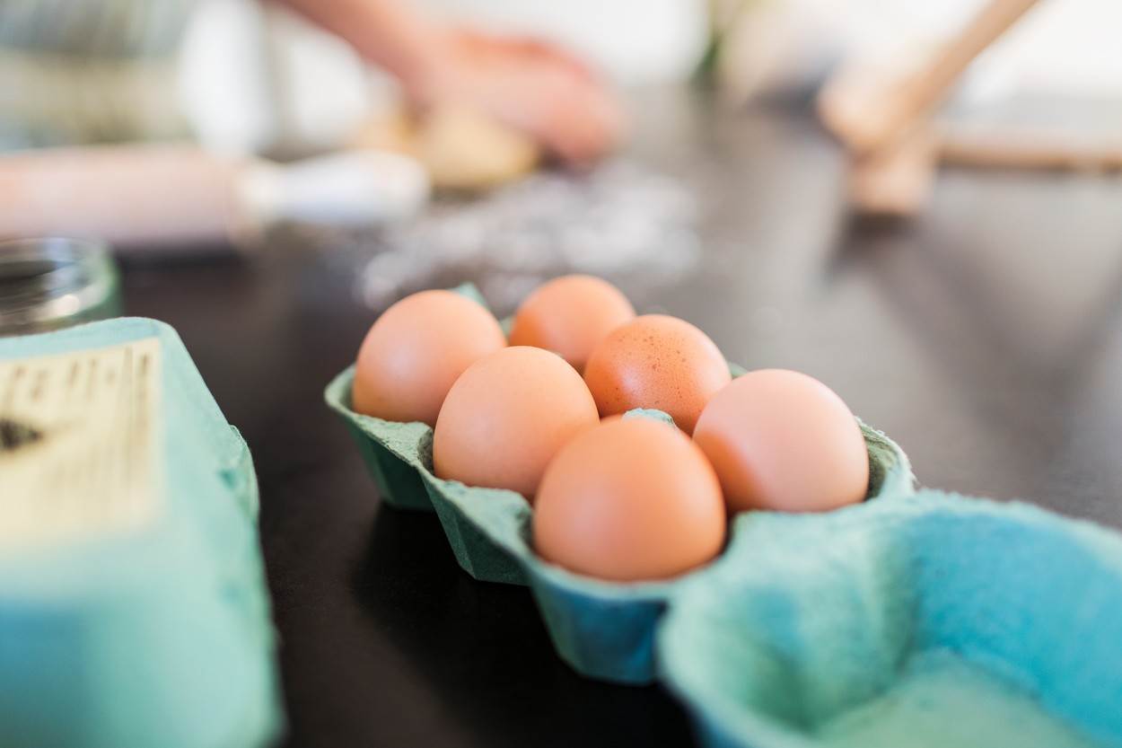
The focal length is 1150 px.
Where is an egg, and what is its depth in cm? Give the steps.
Location: (629, 503)
Edge pixels: (535, 507), (722, 501)
Size in the image = √((722 − 535)² + (507 − 501)²) = 187 px
Actual size ≈ 4.6 cm
Distance = focal length × actual size / size in the image = 1150 × 4.6 / 187 = 28.3 cm
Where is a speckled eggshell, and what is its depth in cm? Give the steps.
Location: (656, 370)
Edge pixels: (584, 368), (727, 370)
Size in the image = √((727 − 584)² + (370 − 368)²) = 143 px
Actual size ≈ 4.1 cm
Distance = focal length × actual size / size in the image = 1150 × 4.1 / 143 = 33.0 cm
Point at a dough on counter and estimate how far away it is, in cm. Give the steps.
Location: (456, 147)
Edge pixels: (362, 129), (537, 162)
Size in the image = √((537 − 362)² + (162 − 129)²) = 178 px
Actual size ≈ 11.2 cm
Distance = focal length × actual size / size in the image = 1150 × 11.2 / 178 = 72.4 cm
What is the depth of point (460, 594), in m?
0.32
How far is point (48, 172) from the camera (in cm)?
56.2
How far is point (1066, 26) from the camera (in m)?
1.01
